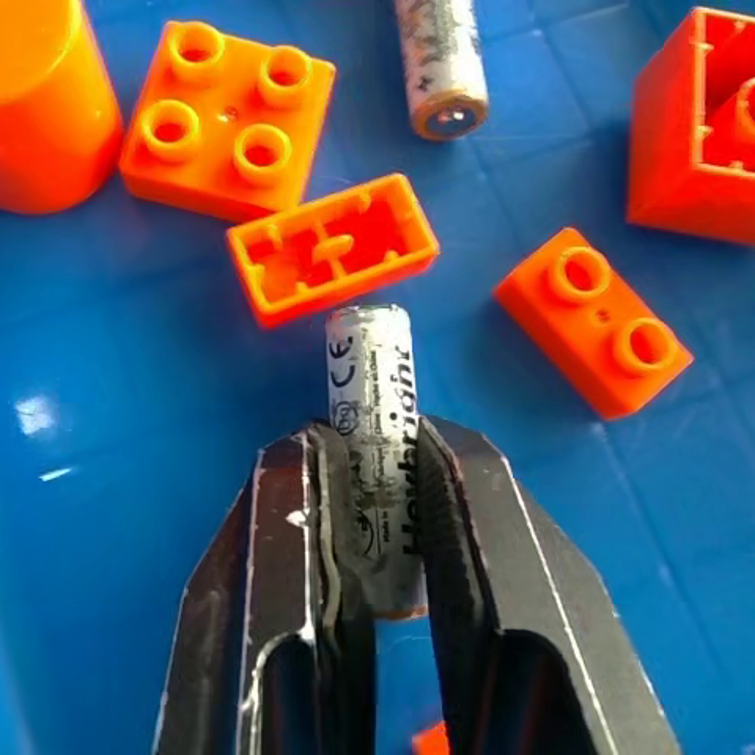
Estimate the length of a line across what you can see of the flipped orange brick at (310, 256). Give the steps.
Actual size: about 3.3 cm
Edges: (241, 281), (424, 218)
Apparent size = sqrt((424 - 241)^2 + (281 - 218)^2) = 194 px
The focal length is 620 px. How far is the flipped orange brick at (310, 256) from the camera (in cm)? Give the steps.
Distance from the camera = focal length * actual size / apparent size = 620 * 3.3 / 194 = 10.5 cm
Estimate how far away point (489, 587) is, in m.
0.06
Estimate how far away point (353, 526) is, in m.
0.09
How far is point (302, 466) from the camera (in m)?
0.08
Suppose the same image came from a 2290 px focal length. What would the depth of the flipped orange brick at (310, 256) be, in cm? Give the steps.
Distance from the camera = focal length * actual size / apparent size = 2290 * 3.3 / 194 = 39.0 cm
